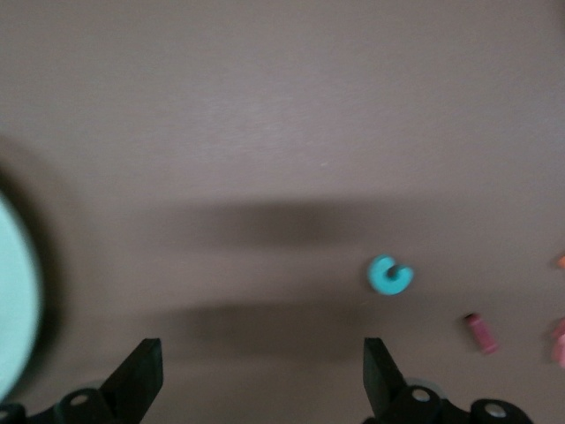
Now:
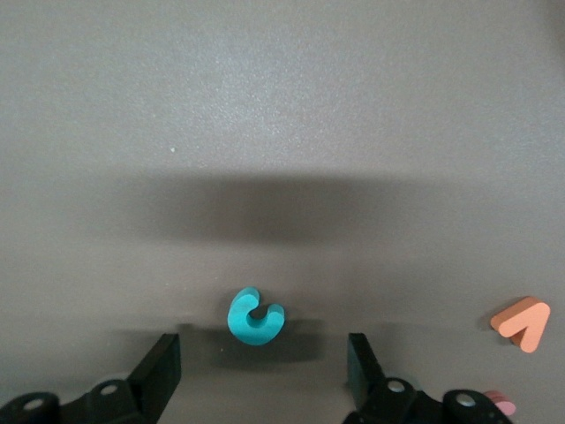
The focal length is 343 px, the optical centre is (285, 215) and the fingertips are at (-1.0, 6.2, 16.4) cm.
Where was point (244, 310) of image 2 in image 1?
[382, 270]
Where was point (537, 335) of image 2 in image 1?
out of view
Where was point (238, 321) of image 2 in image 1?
[378, 278]
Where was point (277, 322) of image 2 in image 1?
[406, 277]
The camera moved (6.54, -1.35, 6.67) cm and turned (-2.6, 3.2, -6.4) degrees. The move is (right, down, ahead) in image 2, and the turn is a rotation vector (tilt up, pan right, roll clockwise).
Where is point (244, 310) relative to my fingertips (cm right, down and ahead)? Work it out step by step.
Match in image 1: (382, 270)
Lens distortion: small
Without the rotation = (382, 270) rotated by (2.6, -3.2, 6.4) degrees = (355, 263)
Disparity in x = 355 - 244 = 111 px
Pixels from centre = 355 - 285 = 70 px
Depth = (focal length × move right - pixels from centre × move ahead) / disparity = (343 × 6.54 - 70 × 6.67) / 111 = (2243.22 - 466.9) / 111 = 1776.32 / 111 = 16.0 cm
Right of the camera = (x - centre x) × depth / focal length = (244 - 285) × 16.0 / 343 = -1.9 cm
Down from the camera = (y - centre y) × depth / focal length = (310 - 215) × 16.0 / 343 = 4.4 cm
Offset = (right, down, depth) - fingertips = (-1.9, 4.4, 16.0) - (-1.0, 6.2, 16.4) = (-0.9, -1.8, -0.4) cm
Would closing now pinch that exact spot? no
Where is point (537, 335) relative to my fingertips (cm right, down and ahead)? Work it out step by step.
Match in image 1: out of view, so can't triangulate
Depth ≈ 16.1 cm
Right of the camera ≈ 12.0 cm
Down from the camera ≈ 5.7 cm
Offset = (right, down, depth) - fingertips = (12.0, 5.7, 16.1) - (-1.0, 6.2, 16.4) = (13.0, -0.5, -0.3) cm
Would closing now pinch that exact spot? no
